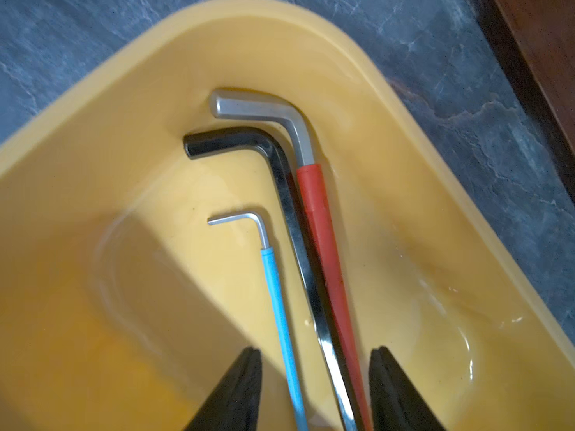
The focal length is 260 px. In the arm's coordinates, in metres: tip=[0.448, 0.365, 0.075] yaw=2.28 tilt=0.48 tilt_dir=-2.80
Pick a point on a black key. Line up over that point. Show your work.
Black key: pixel (301, 247)
Spot straight below the gripper: (294, 311)
Error right in the picture ≈ 0.002 m
Error up in the picture ≈ 0.036 m
Picture right, in the arm's axes = (cos(yaw), sin(yaw)) = (cos(2.28), sin(2.28)) = (-0.651, 0.759)
Picture up, in the arm's axes = (-sin(yaw), cos(yaw)) = (-0.759, -0.651)
Move = error right · picture right + error up · picture up = 0.002 · (-0.651, 0.759) + 0.036 · (-0.759, -0.651) = (-0.029, -0.022) m
Goal = tip + move = (0.448, 0.365) + (-0.029, -0.022) = (0.419, 0.343) m
Length of the move = √((-0.029)² + (-0.022)²) = 0.036 m
Already lined up (within 0.02 m)? 0.036 ≥ 0.02, so no
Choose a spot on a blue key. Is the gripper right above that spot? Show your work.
Blue key: pixel (281, 311)
Spot straight below the gripper: (294, 311)
Error right in the picture ≈ -0.008 m
Error up in the picture ≈ 0.002 m
Picture right, in the arm's axes = (cos(yaw), sin(yaw)) = (cos(2.28), sin(2.28)) = (-0.651, 0.759)
Picture up, in the arm's axes = (-sin(yaw), cos(yaw)) = (-0.759, -0.651)
Move = error right · picture right + error up · picture up = -0.008 · (-0.651, 0.759) + 0.002 · (-0.759, -0.651) = (0.004, -0.007) m
Goal = tip + move = (0.448, 0.365) + (0.004, -0.007) = (0.452, 0.358) m
Length of the move = √(0.004² + (-0.007)²) = 0.008 m
Lined up (within 0.02 m)? 0.008 < 0.02, so yes
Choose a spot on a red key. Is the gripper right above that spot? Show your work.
Red key: pixel (322, 238)
Spot straight below the gripper: (294, 311)
Error right in the picture ≈ 0.013 m
Error up in the picture ≈ 0.039 m
Picture right, in the arm's axes = (cos(yaw), sin(yaw)) = (cos(2.28), sin(2.28)) = (-0.651, 0.759)
Picture up, in the arm's axes = (-sin(yaw), cos(yaw)) = (-0.759, -0.651)
Move = error right · picture right + error up · picture up = 0.013 · (-0.651, 0.759) + 0.039 · (-0.759, -0.651) = (-0.038, -0.016) m
Goal = tip + move = (0.448, 0.365) + (-0.038, -0.016) = (0.410, 0.349) m
Length of the move = √((-0.038)² + (-0.016)²) = 0.041 m
Lined up (within 0.02 m)? 0.041 ≥ 0.02, so no
